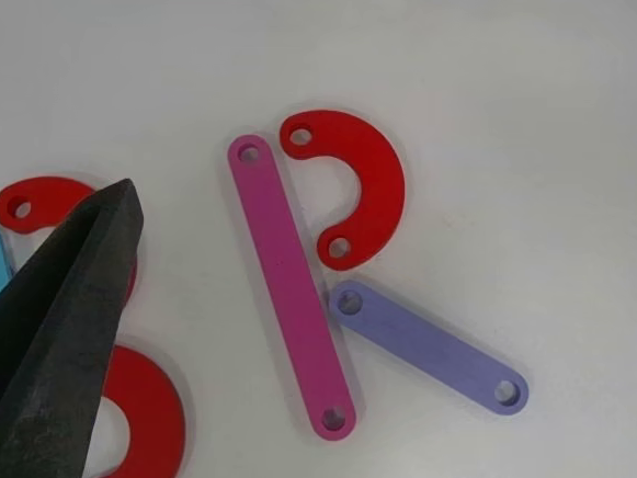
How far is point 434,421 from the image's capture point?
0.278 meters

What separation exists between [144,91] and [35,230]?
75 mm

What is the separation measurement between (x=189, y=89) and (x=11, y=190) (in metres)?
0.085

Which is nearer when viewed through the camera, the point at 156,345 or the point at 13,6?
the point at 156,345

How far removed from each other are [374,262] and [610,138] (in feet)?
0.379

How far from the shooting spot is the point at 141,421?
279 millimetres

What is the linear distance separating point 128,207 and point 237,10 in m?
0.223

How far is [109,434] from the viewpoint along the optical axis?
11.22 inches

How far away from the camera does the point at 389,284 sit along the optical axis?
0.291m

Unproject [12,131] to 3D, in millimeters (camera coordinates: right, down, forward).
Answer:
(-132, -47, 316)

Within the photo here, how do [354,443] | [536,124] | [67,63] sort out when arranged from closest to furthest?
[354,443], [536,124], [67,63]

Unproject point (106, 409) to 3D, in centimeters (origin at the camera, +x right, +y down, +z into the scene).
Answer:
(-8.3, 6.8, 28.7)

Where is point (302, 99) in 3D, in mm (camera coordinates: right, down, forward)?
(-7, -61, 310)

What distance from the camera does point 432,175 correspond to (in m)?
0.299

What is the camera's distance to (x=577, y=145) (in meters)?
0.297

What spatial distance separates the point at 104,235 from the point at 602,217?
0.237 m

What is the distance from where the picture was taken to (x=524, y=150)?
11.74 inches

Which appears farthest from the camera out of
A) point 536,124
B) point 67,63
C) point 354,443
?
point 67,63

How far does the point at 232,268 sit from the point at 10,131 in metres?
0.117

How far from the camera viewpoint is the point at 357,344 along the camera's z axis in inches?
11.28

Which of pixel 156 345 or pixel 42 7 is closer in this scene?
pixel 156 345

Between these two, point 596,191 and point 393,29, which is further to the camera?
point 393,29

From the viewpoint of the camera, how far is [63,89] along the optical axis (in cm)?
31.8
